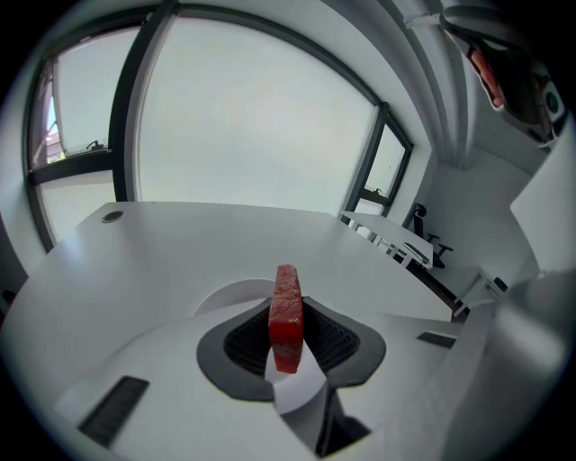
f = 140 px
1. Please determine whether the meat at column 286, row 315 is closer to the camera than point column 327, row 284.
yes
